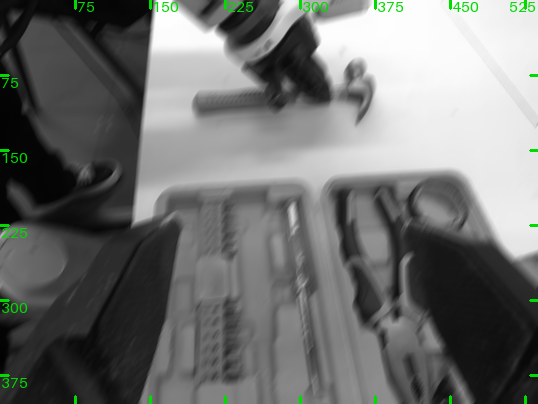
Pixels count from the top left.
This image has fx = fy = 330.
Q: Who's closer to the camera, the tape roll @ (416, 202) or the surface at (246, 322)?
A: surface at (246, 322)
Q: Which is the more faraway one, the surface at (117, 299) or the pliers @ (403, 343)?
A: pliers @ (403, 343)
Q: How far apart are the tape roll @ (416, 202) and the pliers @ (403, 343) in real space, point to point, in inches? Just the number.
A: 4.2
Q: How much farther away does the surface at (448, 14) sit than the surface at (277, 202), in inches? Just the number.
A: 6.7
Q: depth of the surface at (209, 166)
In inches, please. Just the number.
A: 11.4
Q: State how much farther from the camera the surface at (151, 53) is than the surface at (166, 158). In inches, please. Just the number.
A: 3.2
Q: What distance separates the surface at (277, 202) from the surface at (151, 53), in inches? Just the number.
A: 10.0
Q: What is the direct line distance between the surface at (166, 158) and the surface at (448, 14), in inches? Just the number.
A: 16.2
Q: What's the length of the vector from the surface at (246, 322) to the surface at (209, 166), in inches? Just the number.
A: 5.5
